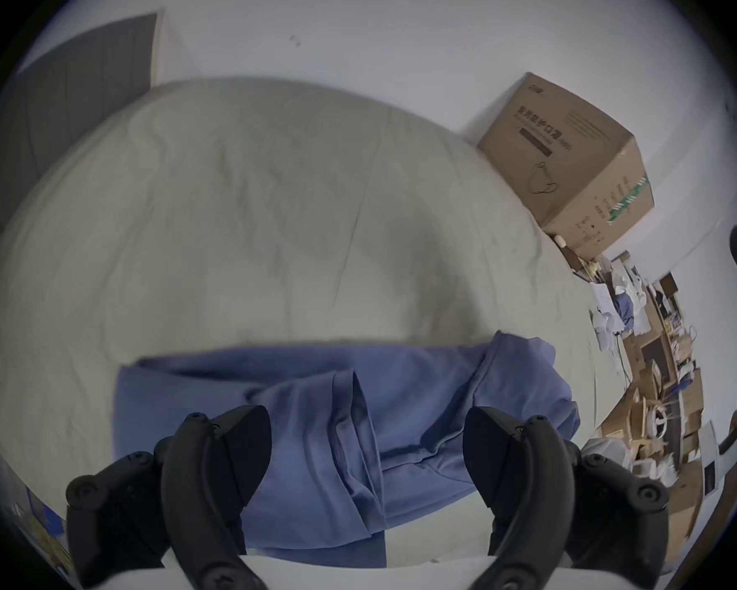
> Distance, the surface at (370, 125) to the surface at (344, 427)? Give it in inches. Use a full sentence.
The direct distance between the surface at (370, 125) and the surface at (344, 427) works out to 25.5 inches.
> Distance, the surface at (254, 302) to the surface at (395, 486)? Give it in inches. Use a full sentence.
The direct distance between the surface at (254, 302) and the surface at (395, 486) works out to 7.7 inches.
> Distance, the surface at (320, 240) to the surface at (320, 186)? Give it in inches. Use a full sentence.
The direct distance between the surface at (320, 240) and the surface at (320, 186) works out to 4.1 inches.
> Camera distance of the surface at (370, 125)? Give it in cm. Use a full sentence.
In camera coordinates, the surface at (370, 125) has a depth of 51.6 centimeters.
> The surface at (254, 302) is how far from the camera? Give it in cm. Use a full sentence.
The distance between the lens and the surface at (254, 302) is 19.2 centimeters.
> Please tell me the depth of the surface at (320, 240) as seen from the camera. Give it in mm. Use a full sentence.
Measured from the camera, the surface at (320, 240) is 253 millimeters away.
